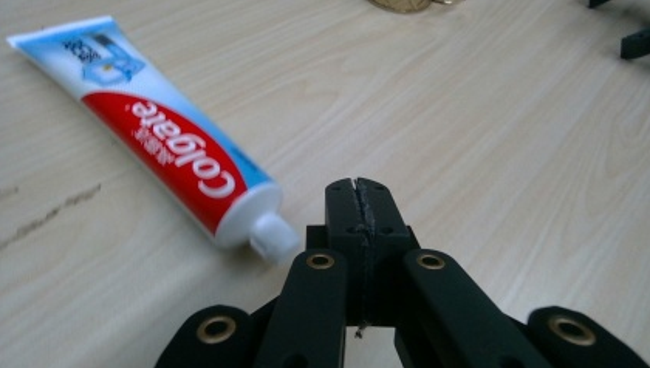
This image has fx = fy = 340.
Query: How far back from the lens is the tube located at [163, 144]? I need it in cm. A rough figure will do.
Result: about 15 cm
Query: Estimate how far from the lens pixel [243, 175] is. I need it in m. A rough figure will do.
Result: about 0.14 m
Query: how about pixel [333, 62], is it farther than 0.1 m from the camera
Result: yes
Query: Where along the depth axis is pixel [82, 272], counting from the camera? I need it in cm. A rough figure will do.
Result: about 15 cm
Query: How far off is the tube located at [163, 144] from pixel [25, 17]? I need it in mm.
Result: about 173 mm
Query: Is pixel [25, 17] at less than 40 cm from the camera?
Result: yes
